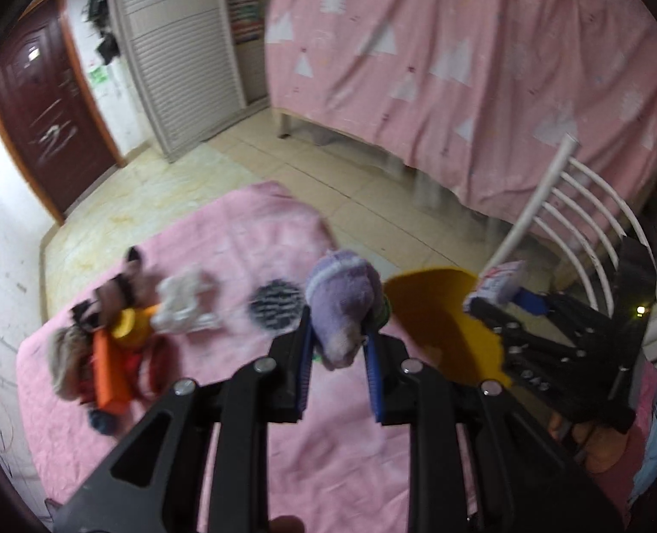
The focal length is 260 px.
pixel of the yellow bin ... x=453, y=327
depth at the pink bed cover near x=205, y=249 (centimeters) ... 26.6
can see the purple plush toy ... Yes.
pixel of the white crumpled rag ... x=183, y=305
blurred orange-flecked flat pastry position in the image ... No blurred orange-flecked flat pastry in view.
